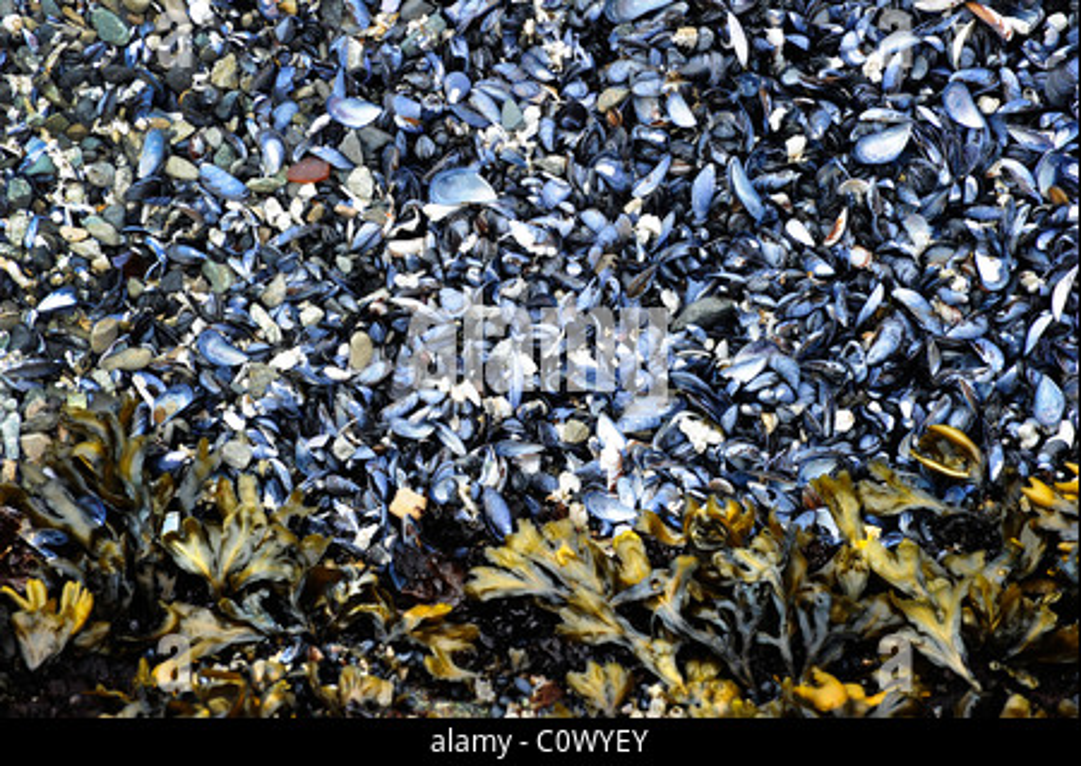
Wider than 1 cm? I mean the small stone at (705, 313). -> Yes
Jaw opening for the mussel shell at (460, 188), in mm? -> Approx. 29 mm
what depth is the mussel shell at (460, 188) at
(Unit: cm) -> Approx. 135 cm
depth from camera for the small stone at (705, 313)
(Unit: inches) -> Approx. 53 in
